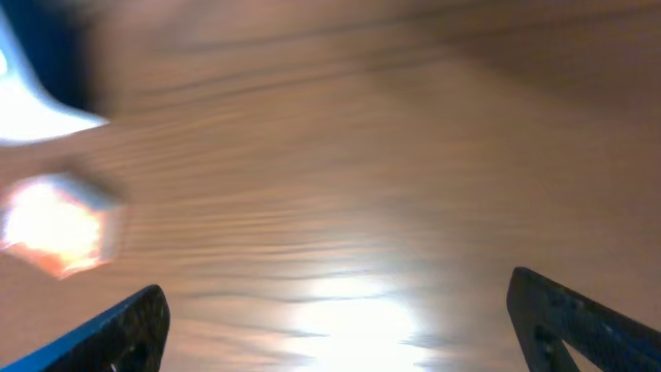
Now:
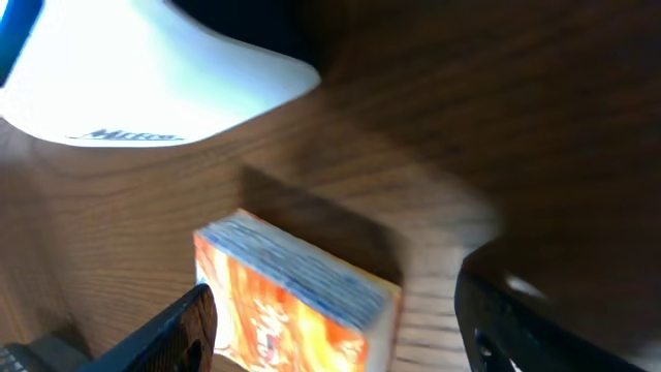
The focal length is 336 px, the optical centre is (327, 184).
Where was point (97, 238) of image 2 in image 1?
out of view
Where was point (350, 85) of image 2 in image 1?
[124, 124]
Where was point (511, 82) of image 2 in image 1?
[165, 134]
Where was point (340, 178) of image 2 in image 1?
[117, 158]
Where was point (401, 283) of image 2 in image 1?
[134, 201]
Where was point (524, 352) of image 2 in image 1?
on the gripper
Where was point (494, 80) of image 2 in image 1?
[161, 133]
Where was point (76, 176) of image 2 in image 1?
out of view
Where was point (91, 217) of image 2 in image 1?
out of view
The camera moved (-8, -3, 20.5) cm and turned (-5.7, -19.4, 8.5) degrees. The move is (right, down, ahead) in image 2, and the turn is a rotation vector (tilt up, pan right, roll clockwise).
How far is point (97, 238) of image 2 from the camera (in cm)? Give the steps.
Same point in image 1: out of view, so can't triangulate
Estimated depth ≈ 25.2 cm
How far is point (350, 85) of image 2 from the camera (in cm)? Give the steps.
Same point in image 1: (124, 124)
Lens distortion: small
Corrected for the turn = (124, 124) rotated by (5.7, 19.4, -8.5) degrees = (247, 118)
Disparity in x = 247 − 350 = -103 px
Pixels from centre = 247 − 327 = -80 px
Depth = (focal length × move right − pixels from centre × move ahead) / disparity = (336 × (-8) − (-80) × 20.5) / (-103) = (-2688 − (-1640)) / (-103) = -1048 / (-103) = 10.2 cm
